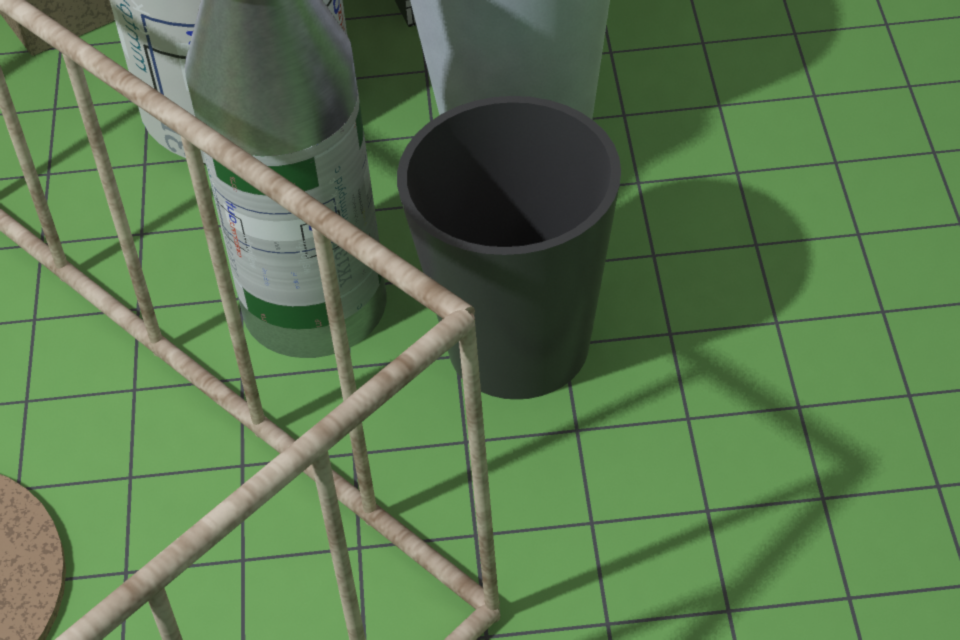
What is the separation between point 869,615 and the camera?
1.704 feet

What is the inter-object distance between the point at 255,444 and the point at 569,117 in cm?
14.5

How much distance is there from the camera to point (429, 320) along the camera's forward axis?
602mm

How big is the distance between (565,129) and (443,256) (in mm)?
62

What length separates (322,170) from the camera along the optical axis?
21.01 inches

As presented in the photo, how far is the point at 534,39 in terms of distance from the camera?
0.583 meters

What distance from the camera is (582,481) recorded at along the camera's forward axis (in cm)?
55.6

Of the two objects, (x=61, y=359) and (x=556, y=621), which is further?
(x=61, y=359)

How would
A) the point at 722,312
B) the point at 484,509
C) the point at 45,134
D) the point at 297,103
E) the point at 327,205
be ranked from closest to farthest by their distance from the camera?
1. the point at 484,509
2. the point at 297,103
3. the point at 327,205
4. the point at 722,312
5. the point at 45,134

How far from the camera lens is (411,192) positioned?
0.538m

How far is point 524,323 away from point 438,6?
0.373 ft

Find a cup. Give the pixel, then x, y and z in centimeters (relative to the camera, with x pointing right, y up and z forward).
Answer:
[514,200], at (1.1, 3.9, 57.8)

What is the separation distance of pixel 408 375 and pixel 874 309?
237 mm

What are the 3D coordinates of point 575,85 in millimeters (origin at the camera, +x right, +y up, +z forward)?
(33, 81, 612)

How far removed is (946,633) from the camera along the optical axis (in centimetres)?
51.4

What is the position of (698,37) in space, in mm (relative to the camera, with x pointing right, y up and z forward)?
(85, 109, 689)

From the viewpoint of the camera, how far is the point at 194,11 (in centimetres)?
59.4
